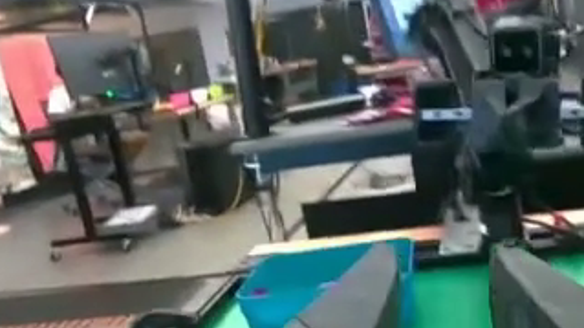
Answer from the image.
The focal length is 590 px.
### Can you tell me which is farther away, point <74, 164> or point <138, 174>?
[a] point <138, 174> [b] point <74, 164>
a

### Give me the range from the camera to point <108, 79>.
[a] 14.4ft [b] 27.9ft [c] 3.9ft [d] 7.5ft
a

### Say the depth of point <99, 151>.
[a] 28.4ft [b] 15.9ft
b

### Please report the distance between the lens and point <149, 206>.
[a] 15.5ft [b] 34.1ft
a

### What's the distance from my viewpoint to point <330, 65>?
[a] 15.3ft [b] 28.8ft
a

